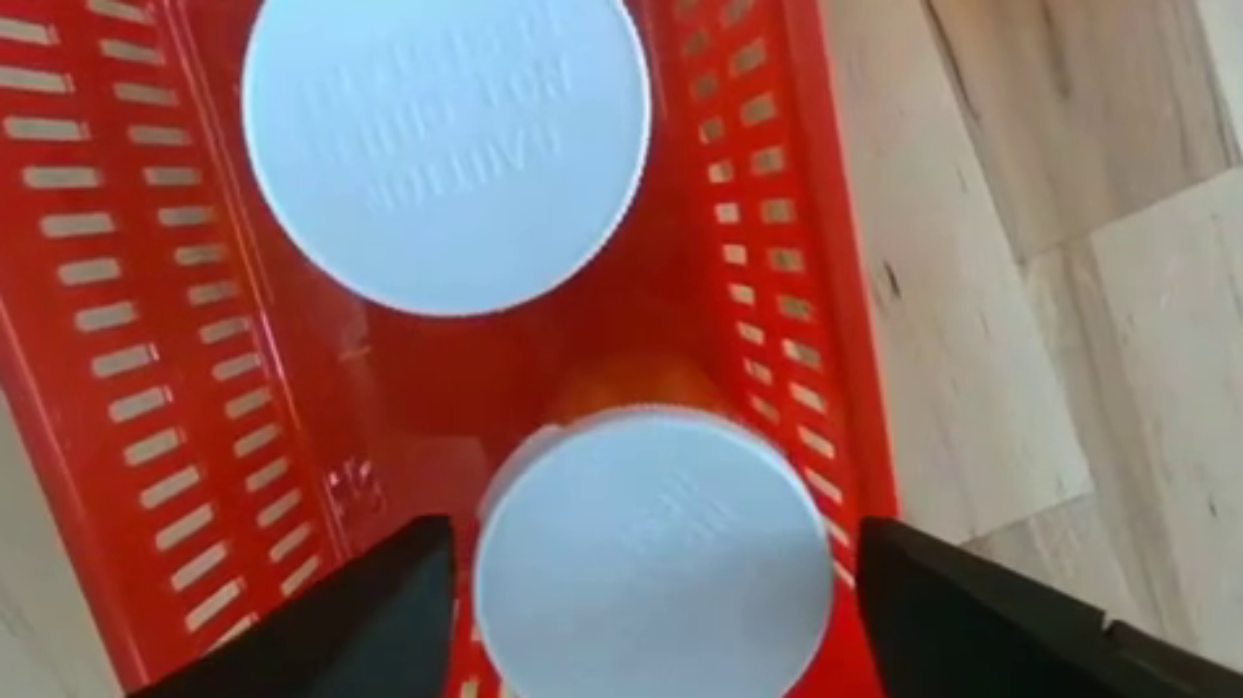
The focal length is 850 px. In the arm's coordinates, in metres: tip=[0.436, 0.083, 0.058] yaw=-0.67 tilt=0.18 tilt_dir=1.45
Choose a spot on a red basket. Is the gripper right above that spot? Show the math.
Red basket: pixel (256, 415)
Going straight down, the gripper lands at: (671, 545)
Error right in the image ≈ -0.078 m
Error up in the image ≈ 0.005 m
Image right, in the arm's axes = (cos(yaw), sin(yaw)) = (cos(-0.67), sin(-0.67)) = (0.784, -0.621)
Image up, in the arm's axes = (-sin(yaw), cos(yaw)) = (0.621, 0.784)
Move = error right × image right + error up × image up = -0.078 × (0.784, -0.621) + 0.005 × (0.621, 0.784) = (-0.058, 0.052) m
New position = tip + move = (0.436, 0.083) + (-0.058, 0.052) = (0.378, 0.135) m
Distance to move = √((-0.058)² + 0.052²) = 0.078 m
Lined up (within 0.02 m)? 0.078 ≥ 0.02, so no
